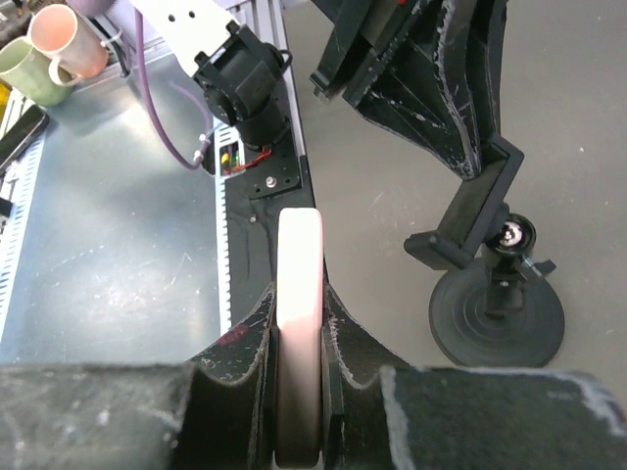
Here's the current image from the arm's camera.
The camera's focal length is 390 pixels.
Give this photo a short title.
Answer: Robot Arm Beside a Metal Table
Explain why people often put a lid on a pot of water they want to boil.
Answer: A lid traps heat and steam, so the water boils faster.
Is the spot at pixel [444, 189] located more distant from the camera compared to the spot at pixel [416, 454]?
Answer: Yes.
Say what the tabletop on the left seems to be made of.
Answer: The tabletop seems to be made of smooth, silvery metal.
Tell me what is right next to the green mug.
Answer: A pinkish-orange mug is right next to the green mug.
